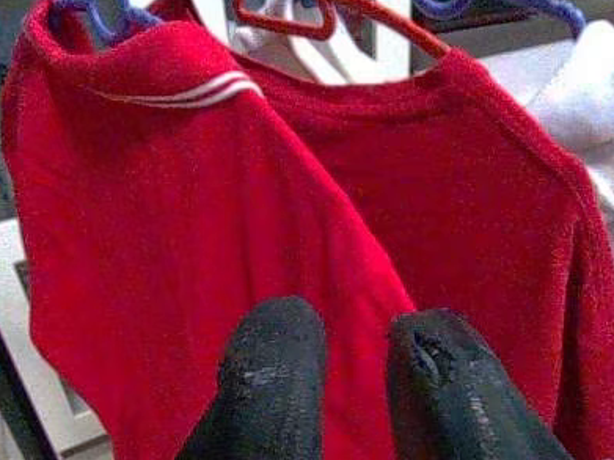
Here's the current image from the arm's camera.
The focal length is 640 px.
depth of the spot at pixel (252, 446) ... 6 cm
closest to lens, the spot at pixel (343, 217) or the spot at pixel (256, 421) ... the spot at pixel (256, 421)
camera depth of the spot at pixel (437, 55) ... 25 cm
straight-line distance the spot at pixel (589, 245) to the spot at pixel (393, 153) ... 9 cm
